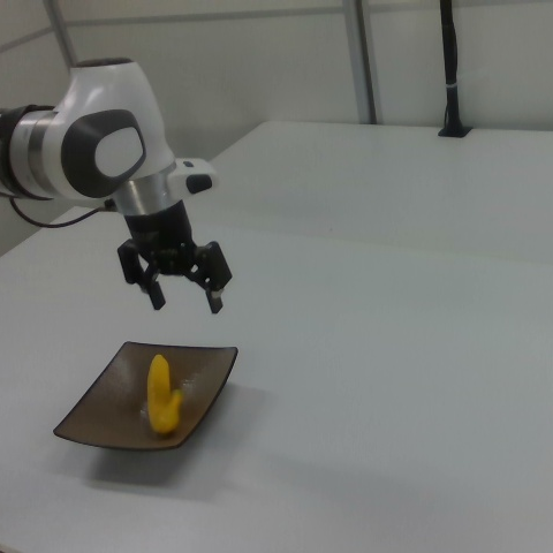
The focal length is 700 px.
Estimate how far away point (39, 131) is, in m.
0.73
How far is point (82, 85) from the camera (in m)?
0.76
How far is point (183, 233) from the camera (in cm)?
89.4
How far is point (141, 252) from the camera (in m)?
0.93
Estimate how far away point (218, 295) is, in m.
0.94
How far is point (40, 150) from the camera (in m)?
0.72
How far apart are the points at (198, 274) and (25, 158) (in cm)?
26.4
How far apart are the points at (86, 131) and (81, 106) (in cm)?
3.6
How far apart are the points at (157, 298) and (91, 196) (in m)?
0.26
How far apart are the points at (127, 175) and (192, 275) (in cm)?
18.4
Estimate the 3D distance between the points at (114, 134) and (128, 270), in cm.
25.9
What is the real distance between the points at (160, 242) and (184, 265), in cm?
5.3
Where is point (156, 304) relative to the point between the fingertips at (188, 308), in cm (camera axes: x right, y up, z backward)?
-4.5, 0.5, -0.1
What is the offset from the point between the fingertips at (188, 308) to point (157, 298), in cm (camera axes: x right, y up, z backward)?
-4.4, 1.3, -0.4
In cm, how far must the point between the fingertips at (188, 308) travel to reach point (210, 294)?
5.9
